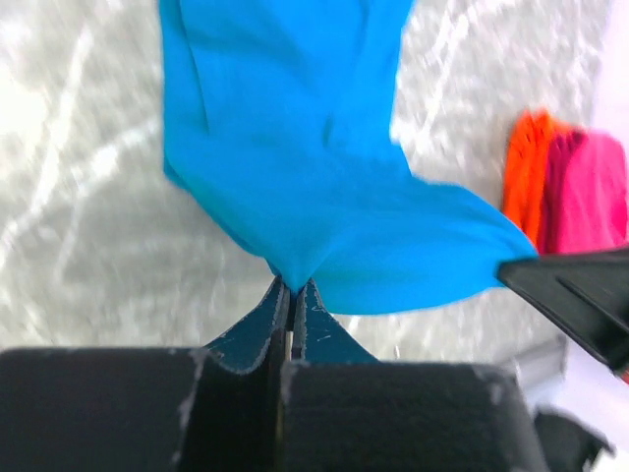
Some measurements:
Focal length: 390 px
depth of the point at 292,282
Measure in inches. About 5.2 in from the camera.
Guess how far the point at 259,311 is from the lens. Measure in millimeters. Looks like 105 mm.
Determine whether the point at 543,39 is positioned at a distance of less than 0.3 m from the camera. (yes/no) no
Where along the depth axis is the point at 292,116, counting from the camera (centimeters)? I'd say 29.8 cm.
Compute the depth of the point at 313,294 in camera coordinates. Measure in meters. Maybe 0.121 m.
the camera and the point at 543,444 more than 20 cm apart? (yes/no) yes
